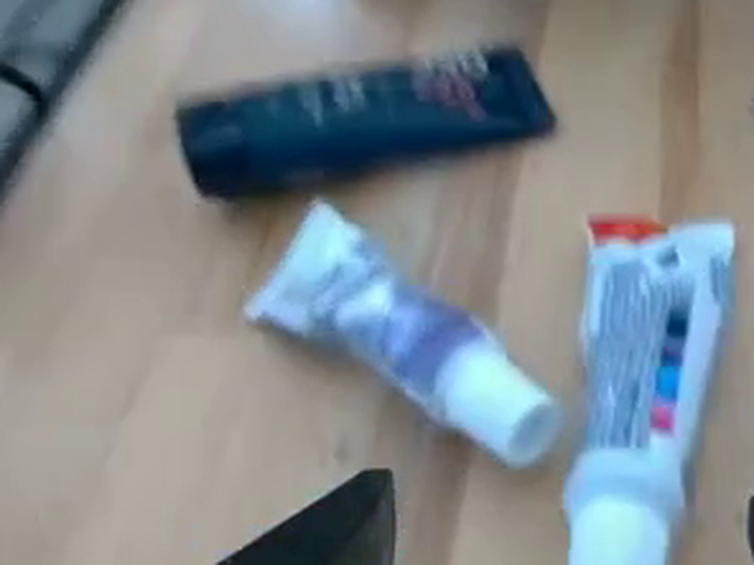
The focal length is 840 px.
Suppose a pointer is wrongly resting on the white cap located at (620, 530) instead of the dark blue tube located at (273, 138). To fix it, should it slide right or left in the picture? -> Left
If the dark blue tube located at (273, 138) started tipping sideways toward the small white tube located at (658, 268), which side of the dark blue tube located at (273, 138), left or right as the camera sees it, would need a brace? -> Right
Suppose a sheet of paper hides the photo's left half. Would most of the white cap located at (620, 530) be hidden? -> No
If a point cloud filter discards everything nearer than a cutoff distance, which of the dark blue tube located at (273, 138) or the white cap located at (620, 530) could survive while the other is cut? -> The dark blue tube
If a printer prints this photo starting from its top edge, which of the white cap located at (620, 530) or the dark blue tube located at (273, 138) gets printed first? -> The dark blue tube
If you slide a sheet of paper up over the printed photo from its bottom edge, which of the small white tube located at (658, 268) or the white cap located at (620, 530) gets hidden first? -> The white cap
